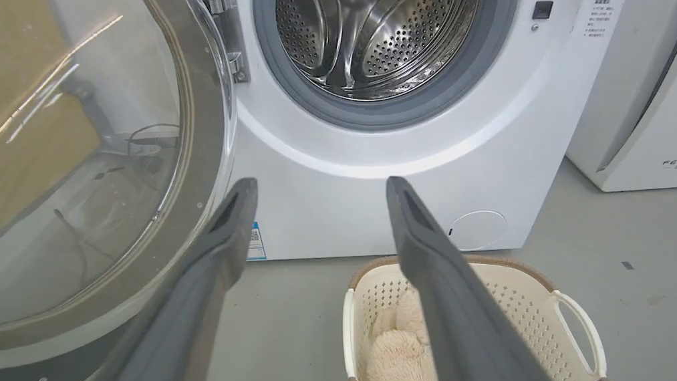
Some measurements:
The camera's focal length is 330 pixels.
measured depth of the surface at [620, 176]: 79.7 centimetres
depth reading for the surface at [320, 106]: 48.9 centimetres
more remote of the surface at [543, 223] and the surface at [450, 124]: The surface at [543, 223]
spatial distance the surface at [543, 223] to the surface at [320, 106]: 61.3 centimetres
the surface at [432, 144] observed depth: 53.2 centimetres
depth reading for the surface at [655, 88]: 66.3 centimetres
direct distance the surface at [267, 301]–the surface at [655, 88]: 91.4 centimetres
